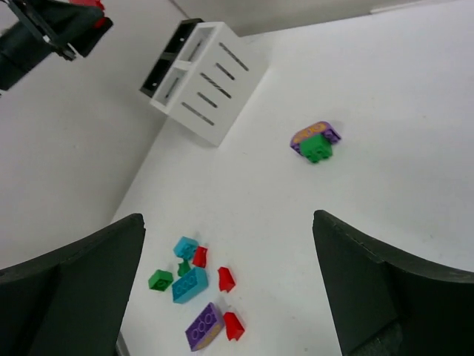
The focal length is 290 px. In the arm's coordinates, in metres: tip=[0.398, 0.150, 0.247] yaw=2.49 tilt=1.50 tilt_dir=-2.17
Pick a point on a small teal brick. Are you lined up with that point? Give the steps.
Small teal brick: at (193, 282)
Spot straight below the gripper: (380, 295)
Gap right in the image ~ -0.264 m
Gap up in the image ~ 0.061 m
Image right, in the arm's axes = (cos(yaw), sin(yaw)) = (cos(2.49), sin(2.49)) = (-0.795, 0.606)
Image up, in the arm's axes = (-sin(yaw), cos(yaw)) = (-0.606, -0.795)
Move = gap right * image right + gap up * image up = -0.264 * (-0.795, 0.606) + 0.061 * (-0.606, -0.795) = (0.173, -0.208) m
Goal = tip + move = (0.398, 0.150) + (0.173, -0.208) = (0.571, -0.058) m
Distance to move = sqrt(0.173**2 + (-0.208)**2) = 0.271 m
Lined up (within 0.02 m)? 0.271 >= 0.02, so no
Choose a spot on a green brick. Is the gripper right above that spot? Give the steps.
Green brick: at (160, 281)
Spot straight below the gripper: (380, 295)
Gap right in the image ~ -0.353 m
Gap up in the image ~ 0.079 m
Image right, in the arm's axes = (cos(yaw), sin(yaw)) = (cos(2.49), sin(2.49)) = (-0.795, 0.606)
Image up, in the arm's axes = (-sin(yaw), cos(yaw)) = (-0.606, -0.795)
Move = gap right * image right + gap up * image up = -0.353 * (-0.795, 0.606) + 0.079 * (-0.606, -0.795) = (0.233, -0.277) m
Goal = tip + move = (0.398, 0.150) + (0.233, -0.277) = (0.631, -0.127) m
Distance to move = sqrt(0.233**2 + (-0.277)**2) = 0.362 m
Lined up (within 0.02 m)? 0.362 >= 0.02, so no
